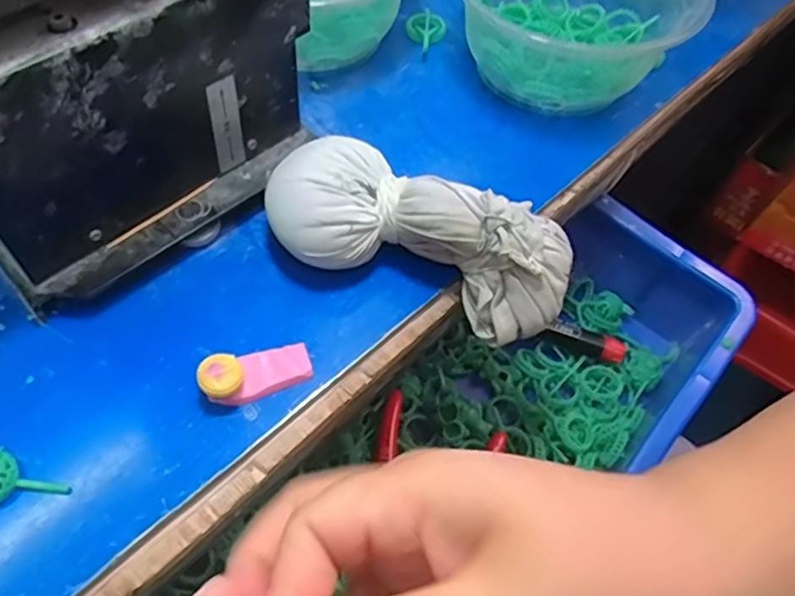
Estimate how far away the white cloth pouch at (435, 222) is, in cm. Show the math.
Opposite edges: (274, 170), (564, 298)
True size ≈ 14.5 cm
Size in the image = √((564 - 274)² + (298 - 170)²) = 317 px
Focal length ≈ 640 px
Distance = focal length × true size / size in the image = 640 × 14.5 / 317 = 29.3 cm
